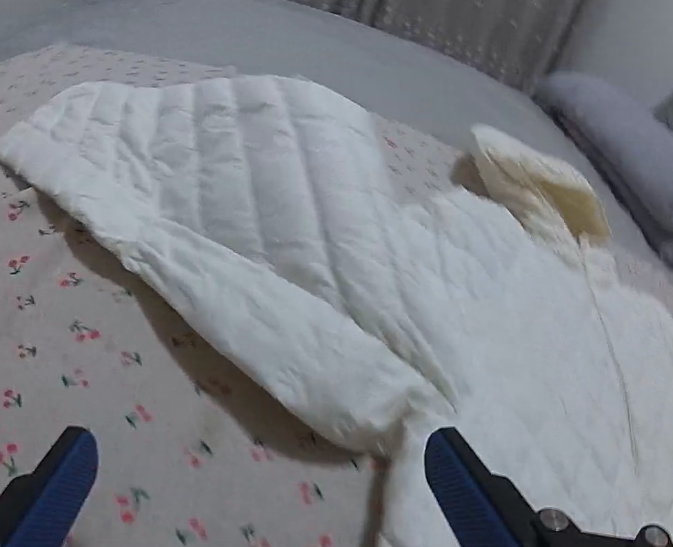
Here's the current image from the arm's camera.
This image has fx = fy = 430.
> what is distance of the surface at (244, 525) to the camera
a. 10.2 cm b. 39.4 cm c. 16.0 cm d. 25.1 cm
c
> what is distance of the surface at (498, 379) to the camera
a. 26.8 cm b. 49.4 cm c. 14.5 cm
a
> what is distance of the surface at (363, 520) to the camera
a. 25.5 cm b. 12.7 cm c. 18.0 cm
c
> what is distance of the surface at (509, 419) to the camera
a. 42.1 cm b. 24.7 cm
b
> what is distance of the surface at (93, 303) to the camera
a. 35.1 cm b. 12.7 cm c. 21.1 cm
c
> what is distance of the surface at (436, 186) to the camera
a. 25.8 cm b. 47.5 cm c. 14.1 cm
b
